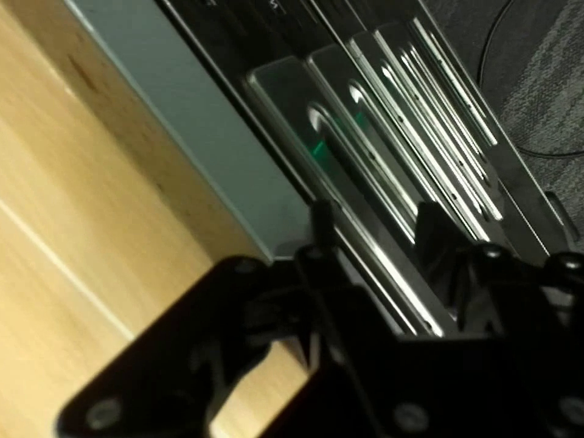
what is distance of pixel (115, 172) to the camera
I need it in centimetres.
I'd say 13.5 centimetres.
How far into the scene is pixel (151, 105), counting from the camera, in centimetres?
It's about 13.0 centimetres away.
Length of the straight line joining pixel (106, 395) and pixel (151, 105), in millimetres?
Just about 80 millimetres.
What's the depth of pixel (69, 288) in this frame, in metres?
I'd estimate 0.169 metres.
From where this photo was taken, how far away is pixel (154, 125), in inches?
5.0 inches.
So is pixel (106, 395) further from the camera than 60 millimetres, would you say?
yes
